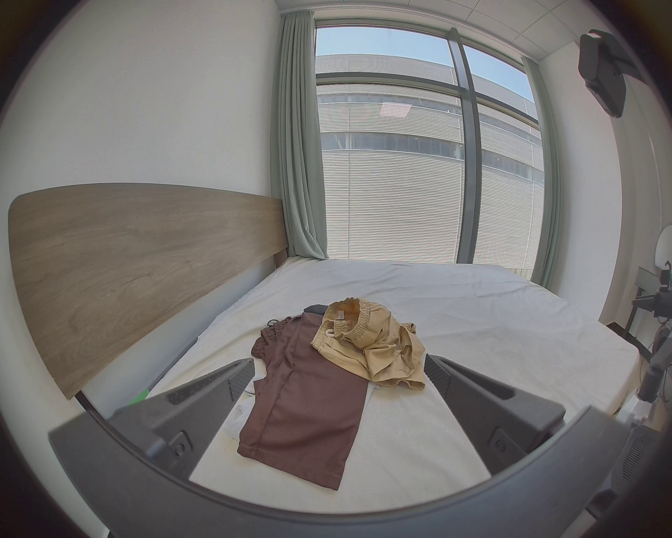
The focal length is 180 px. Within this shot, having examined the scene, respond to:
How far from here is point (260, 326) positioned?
55.7 cm

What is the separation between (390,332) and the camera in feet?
1.636

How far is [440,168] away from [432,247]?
717mm

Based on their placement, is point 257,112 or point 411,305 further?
point 257,112

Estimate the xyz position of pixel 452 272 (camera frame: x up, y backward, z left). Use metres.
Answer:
(-0.021, -1.165, -0.833)

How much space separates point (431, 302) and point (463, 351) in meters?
0.329

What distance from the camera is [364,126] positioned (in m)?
1.268

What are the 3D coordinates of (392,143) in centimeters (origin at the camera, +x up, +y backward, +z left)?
(106.0, -129.6, -47.2)

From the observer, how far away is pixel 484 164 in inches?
46.94

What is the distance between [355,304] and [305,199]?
1020 mm

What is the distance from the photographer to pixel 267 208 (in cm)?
111.4

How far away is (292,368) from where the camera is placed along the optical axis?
367 millimetres

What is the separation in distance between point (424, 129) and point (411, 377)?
1819mm

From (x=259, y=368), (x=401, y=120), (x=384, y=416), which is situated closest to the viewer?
(x=384, y=416)

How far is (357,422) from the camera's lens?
27.9cm

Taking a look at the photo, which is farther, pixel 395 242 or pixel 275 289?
pixel 395 242

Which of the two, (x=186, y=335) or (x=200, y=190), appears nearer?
(x=186, y=335)

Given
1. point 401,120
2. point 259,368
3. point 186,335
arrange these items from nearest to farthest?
point 259,368, point 186,335, point 401,120

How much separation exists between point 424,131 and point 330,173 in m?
0.932

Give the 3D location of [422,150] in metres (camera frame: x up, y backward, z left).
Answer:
(1.029, -1.298, -0.747)

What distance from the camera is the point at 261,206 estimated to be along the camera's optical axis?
103.5 cm

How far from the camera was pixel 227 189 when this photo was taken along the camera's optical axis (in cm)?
76.2

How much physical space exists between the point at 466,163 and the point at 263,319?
1954 millimetres
